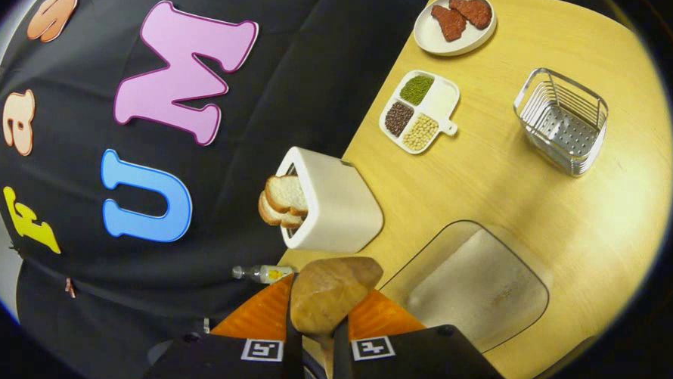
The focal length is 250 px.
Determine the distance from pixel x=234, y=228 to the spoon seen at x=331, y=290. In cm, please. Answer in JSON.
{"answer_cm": 70}

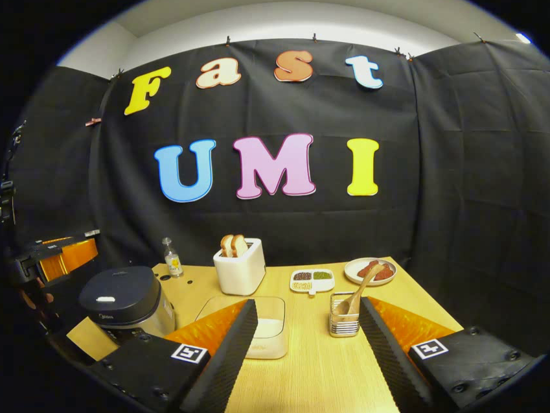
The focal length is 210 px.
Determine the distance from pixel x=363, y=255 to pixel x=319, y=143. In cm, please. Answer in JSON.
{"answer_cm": 69}

